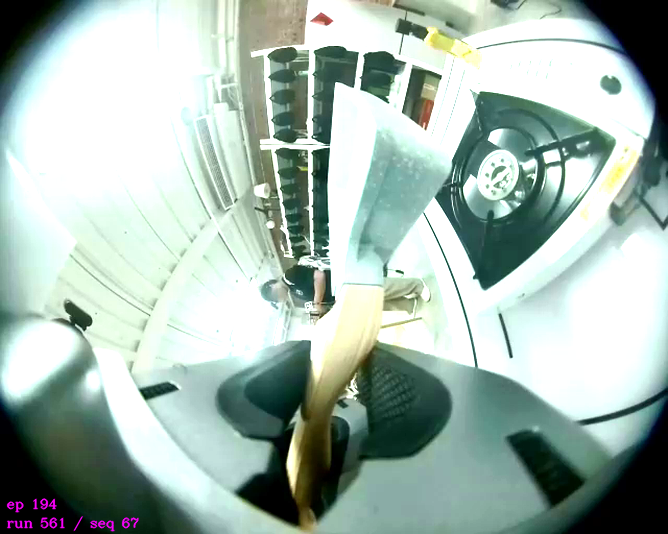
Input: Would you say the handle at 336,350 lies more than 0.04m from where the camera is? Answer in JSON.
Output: {"estimate": true}
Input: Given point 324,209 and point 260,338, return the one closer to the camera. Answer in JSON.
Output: {"estimate": "point 324,209"}
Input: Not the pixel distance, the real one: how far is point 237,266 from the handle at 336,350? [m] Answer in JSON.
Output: {"estimate_m": 3.21}
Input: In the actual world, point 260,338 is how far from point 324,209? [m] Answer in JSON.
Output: {"estimate_m": 3.86}
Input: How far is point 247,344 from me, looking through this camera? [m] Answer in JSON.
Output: {"estimate_m": 3.20}
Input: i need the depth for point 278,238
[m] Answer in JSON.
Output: {"estimate_m": 3.37}
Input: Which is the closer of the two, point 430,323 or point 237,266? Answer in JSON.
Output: {"estimate": "point 430,323"}
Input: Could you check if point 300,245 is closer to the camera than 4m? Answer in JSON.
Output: {"estimate": true}
